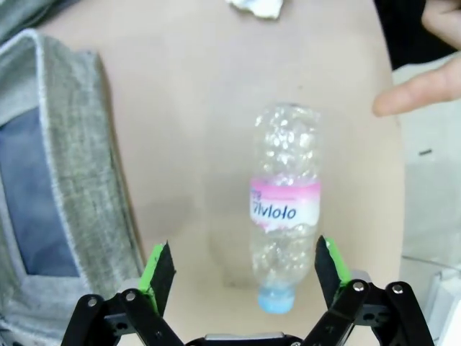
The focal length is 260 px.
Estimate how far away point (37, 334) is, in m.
0.203
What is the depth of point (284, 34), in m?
0.211
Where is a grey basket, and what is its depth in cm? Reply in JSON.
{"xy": [55, 125], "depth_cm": 15.9}
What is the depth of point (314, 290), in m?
0.242
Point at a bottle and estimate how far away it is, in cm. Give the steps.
Location: (285, 183)
Edges: (250, 208), (319, 208)
Size in pixels = 319 - 250 = 69 px
Actual size ~ 5.1 cm
Distance = focal length * actual size / size in pixels = 260 * 5.1 / 69 = 19.2 cm
